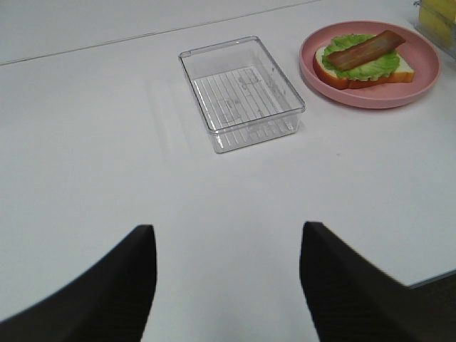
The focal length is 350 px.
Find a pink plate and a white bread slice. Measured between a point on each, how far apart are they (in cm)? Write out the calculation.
Pink plate: pixel (417, 50), depth ≈ 57.2 cm
White bread slice: pixel (404, 74), depth ≈ 53.5 cm
Difference across the image ≈ 6.2 cm
Depth difference = 57.2 − 53.5 = 3.7 cm
Total distance = √(difference across the image² + depth difference²) = √(6.2² + 3.7²) = 7.2 cm
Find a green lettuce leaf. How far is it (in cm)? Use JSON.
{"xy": [385, 64], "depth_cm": 54.0}
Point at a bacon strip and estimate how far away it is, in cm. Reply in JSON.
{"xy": [380, 44], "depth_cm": 55.7}
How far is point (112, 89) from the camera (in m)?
0.582
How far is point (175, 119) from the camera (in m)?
0.527
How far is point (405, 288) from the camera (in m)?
0.079
